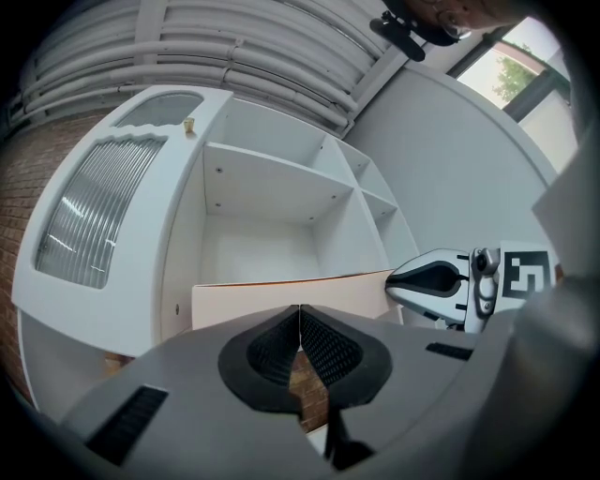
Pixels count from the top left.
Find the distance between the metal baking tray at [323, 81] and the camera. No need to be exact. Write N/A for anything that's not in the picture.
N/A

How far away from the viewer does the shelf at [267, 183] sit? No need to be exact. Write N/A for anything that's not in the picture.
13 inches

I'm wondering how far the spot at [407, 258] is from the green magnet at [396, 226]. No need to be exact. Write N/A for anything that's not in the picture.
N/A

